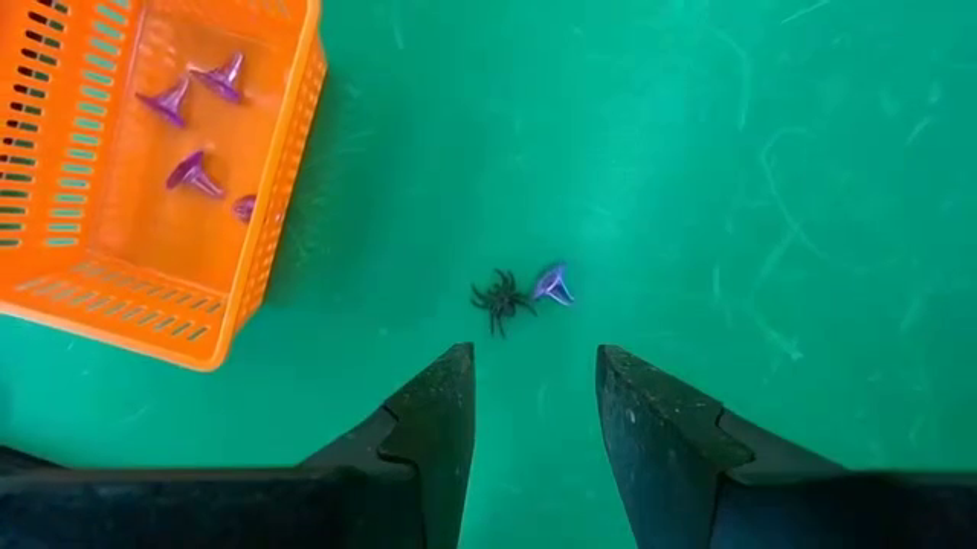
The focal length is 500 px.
- Is the orange basket at x=145, y=182 or the purple hat at x=551, y=285 located farther from the gripper's fingertips?
= orange basket
- Is it at most 27 centimetres in a straight line from the gripper's fingertips to the black spider at x=499, y=298?
= yes
